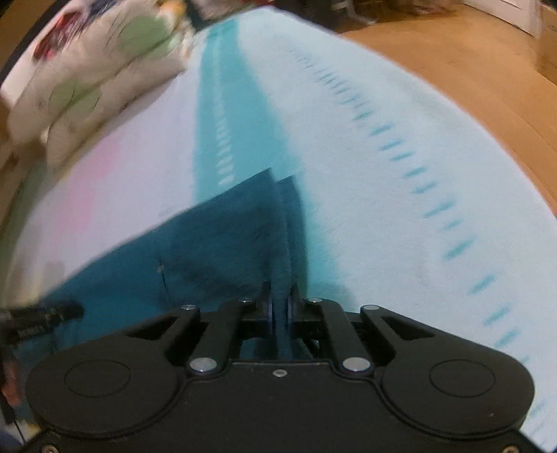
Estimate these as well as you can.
What depth would a depth sensor at the camera report for the surface at (x=339, y=17)?
[1] 2272 mm
[2] 1115 mm
[3] 547 mm
[4] 268 mm
[2] 1115 mm
Depth to the surface at (x=283, y=53), please.
[1] 416 mm
[2] 866 mm
[1] 416 mm
Tell me the distance from the viewpoint to the surface at (x=241, y=285).
[1] 86 mm
[2] 41 mm
[3] 180 mm
[4] 20 mm
[3] 180 mm
Is the surface at (x=304, y=214) more distant from the camera than 100 mm?
[1] Yes
[2] No
[1] Yes
depth from camera for the surface at (x=471, y=127)
[1] 105 mm
[2] 212 mm
[2] 212 mm
From the camera's point of view, how much farther is the surface at (x=250, y=124) than the surface at (x=111, y=317)?
[1] 116 mm
[2] 183 mm
[1] 116 mm
